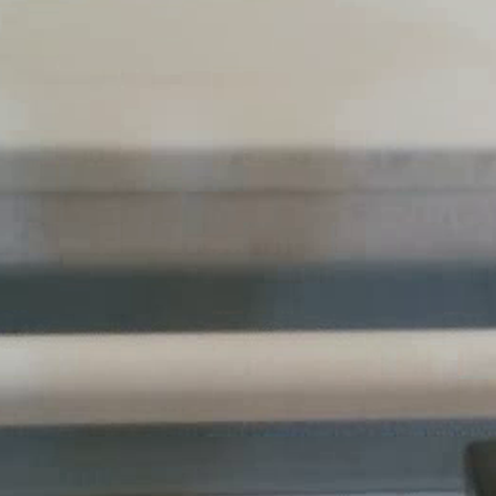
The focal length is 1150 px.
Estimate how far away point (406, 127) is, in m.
0.278
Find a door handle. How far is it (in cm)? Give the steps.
Pixel: (267, 366)
Endpoints: (303, 333), (305, 419)
Size in the image = sqrt((305 - 303)**2 + (419 - 333)**2) = 86 px
Actual size ~ 2.1 cm
Distance = focal length * actual size / size in the image = 1150 * 2.1 / 86 = 28.1 cm
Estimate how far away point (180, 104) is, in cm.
27.9
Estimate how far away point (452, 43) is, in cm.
29.1
